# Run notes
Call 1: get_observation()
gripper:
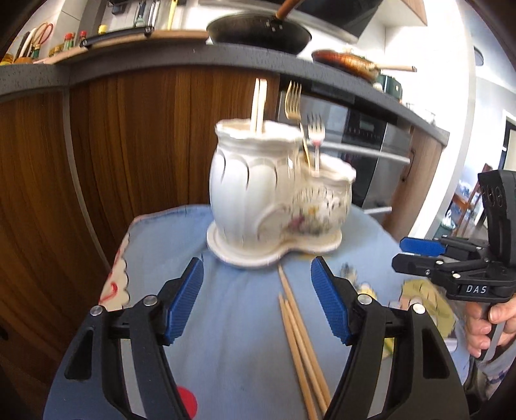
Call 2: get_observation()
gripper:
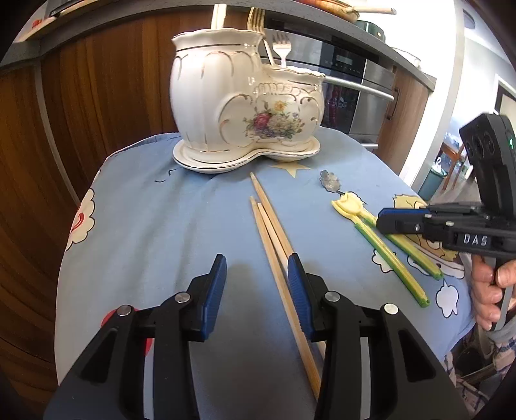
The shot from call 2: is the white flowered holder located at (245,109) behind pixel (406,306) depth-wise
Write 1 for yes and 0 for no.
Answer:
1
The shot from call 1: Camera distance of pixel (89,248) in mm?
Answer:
370
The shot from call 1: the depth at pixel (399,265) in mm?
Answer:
146
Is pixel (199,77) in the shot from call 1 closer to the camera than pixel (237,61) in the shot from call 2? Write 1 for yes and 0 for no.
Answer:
0
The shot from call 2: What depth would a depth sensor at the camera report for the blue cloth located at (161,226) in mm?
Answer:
151
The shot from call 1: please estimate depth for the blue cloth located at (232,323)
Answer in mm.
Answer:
163
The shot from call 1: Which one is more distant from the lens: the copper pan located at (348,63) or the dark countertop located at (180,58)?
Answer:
copper pan
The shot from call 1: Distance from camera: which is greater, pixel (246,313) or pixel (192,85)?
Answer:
pixel (192,85)
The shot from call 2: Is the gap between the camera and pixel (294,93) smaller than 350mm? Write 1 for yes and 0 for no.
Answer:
1
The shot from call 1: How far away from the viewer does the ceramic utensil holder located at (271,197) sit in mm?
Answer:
170
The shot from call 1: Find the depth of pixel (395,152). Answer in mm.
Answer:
575
